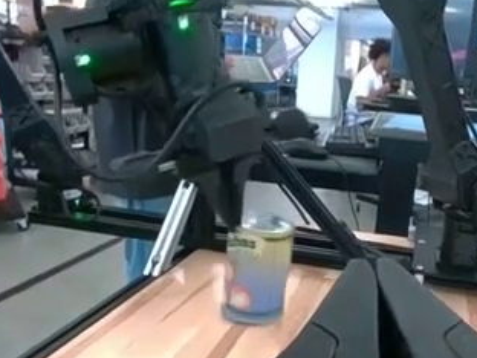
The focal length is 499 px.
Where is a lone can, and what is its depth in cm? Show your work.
Position in the image: (257, 271)
Edges: (254, 322), (262, 214)
Size in pixels = √((262 − 254)² + (322 − 214)²) = 108 px
True size ≈ 11.3 cm
Depth = focal length × true size / size in pixels = 499 × 11.3 / 108 = 52.2 cm
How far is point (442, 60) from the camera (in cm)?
55.2
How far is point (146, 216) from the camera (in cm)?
75.5
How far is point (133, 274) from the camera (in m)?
0.624
